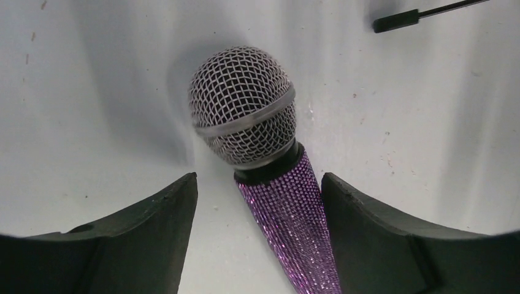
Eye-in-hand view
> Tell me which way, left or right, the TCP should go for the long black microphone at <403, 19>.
right
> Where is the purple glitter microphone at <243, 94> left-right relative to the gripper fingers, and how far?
left by 0.6cm
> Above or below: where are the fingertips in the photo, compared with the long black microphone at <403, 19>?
below
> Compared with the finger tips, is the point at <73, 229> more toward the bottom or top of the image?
bottom
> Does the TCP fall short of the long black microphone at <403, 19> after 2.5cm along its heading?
yes
